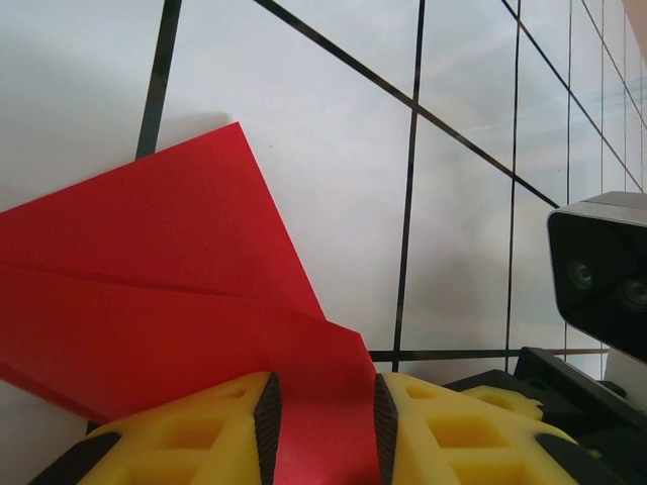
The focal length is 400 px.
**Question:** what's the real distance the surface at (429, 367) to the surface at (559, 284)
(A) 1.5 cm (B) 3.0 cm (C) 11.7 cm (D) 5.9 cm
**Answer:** (D) 5.9 cm

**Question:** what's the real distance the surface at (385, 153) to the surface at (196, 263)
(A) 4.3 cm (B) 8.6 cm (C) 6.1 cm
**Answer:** (B) 8.6 cm

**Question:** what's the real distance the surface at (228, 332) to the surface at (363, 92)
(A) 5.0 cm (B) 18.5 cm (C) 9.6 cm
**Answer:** (C) 9.6 cm

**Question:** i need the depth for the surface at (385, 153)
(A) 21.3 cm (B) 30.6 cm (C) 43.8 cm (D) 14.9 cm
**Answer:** (D) 14.9 cm

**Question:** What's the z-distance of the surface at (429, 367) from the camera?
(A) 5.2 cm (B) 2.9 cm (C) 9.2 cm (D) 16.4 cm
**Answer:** (D) 16.4 cm

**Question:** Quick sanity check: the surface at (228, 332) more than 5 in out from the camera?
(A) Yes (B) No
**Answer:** (B) No

